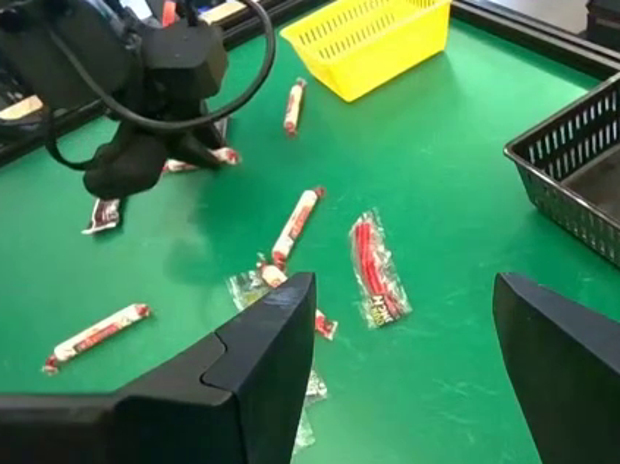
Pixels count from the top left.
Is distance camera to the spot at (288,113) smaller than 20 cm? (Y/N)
N
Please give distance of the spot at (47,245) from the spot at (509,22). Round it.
50 cm
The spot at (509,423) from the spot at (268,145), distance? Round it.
33 cm
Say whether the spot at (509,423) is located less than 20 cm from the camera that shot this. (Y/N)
N
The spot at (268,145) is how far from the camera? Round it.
47 cm
